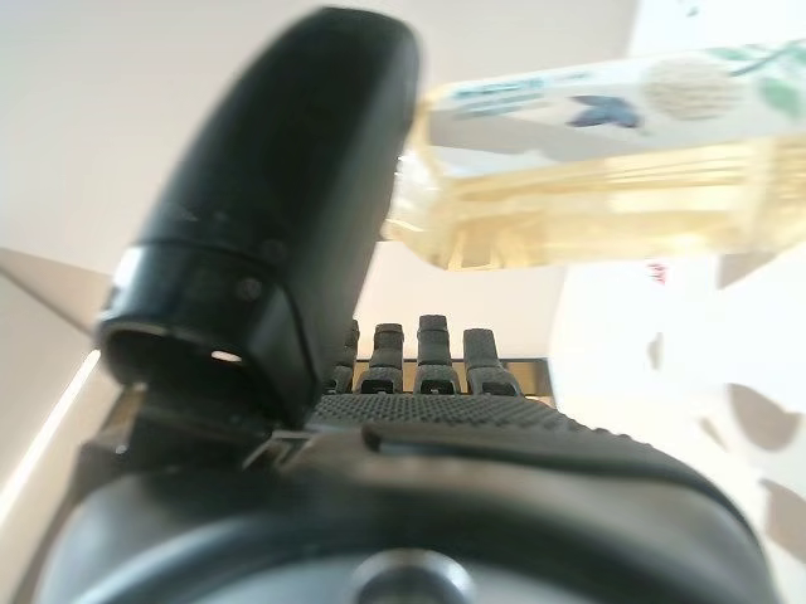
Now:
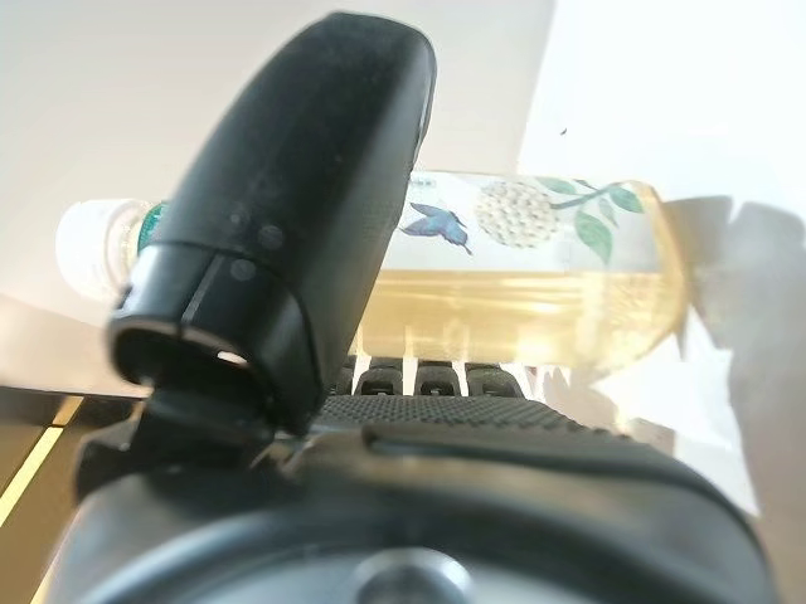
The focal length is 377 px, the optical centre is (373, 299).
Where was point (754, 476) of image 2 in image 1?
out of view
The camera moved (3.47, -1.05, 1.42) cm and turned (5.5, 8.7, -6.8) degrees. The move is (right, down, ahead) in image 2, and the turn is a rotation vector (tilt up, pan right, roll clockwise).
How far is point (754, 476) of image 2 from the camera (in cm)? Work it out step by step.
Match in image 1: out of view, so can't triangulate
Estimated depth: about 8.9 cm
